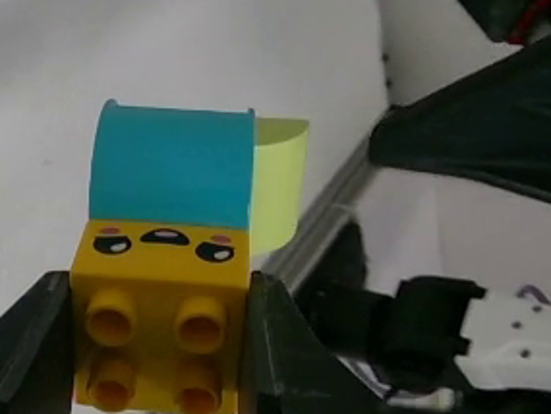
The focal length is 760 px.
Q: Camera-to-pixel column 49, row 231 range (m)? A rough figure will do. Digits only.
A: 0.40
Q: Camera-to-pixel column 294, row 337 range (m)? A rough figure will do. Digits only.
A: 0.11
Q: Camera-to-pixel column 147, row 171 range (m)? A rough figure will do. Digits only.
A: 0.15
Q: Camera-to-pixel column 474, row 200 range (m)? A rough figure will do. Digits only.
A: 0.89
